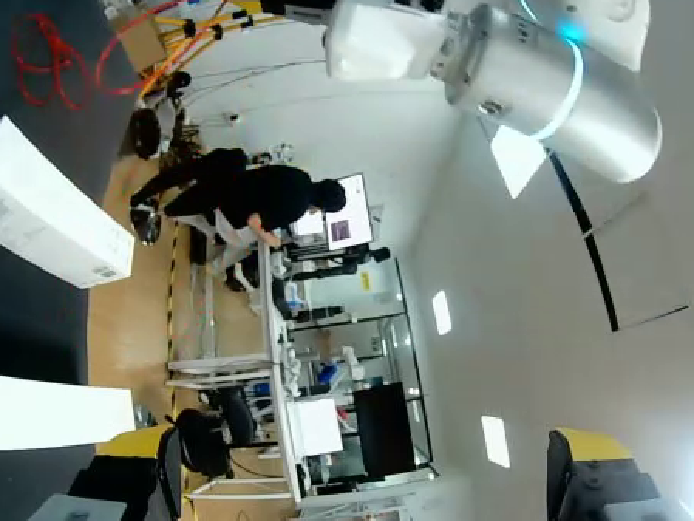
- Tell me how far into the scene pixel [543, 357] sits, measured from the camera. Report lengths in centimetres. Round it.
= 215
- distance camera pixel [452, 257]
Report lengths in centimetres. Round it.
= 412
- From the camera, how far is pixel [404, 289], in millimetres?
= 5833
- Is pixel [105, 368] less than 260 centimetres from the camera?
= Yes.
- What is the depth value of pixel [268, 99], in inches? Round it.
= 99
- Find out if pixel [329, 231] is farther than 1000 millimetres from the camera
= Yes.
